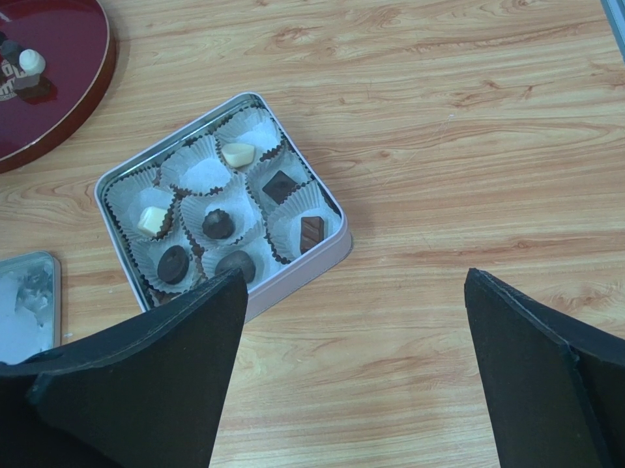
Horizontally, the square tin seen at (223, 209) is offset from the gripper to the left.
Measured along the approach axis, the fingertips are short of the square tin seen at (223, 209) by 7 inches.
